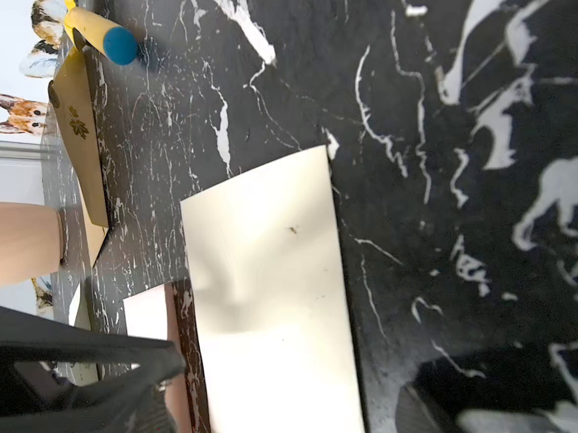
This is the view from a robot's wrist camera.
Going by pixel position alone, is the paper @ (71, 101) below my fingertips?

No.

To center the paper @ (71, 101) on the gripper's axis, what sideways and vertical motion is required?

Move 22.3 centimetres left and 3.4 centimetres up.

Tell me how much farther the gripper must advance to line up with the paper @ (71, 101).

28.8 centimetres ahead.

